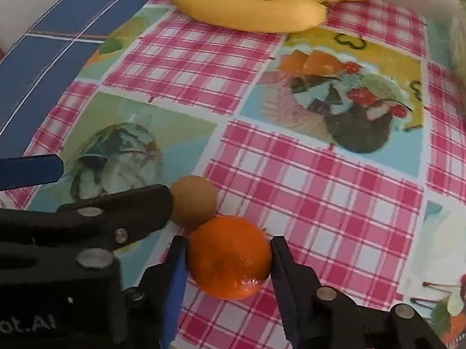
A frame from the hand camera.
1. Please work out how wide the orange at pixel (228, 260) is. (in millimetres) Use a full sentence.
To grasp the orange at pixel (228, 260), the gripper must open about 34 mm.
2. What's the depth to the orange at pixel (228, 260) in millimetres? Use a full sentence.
As far as I can tell, the orange at pixel (228, 260) is 100 mm from the camera.
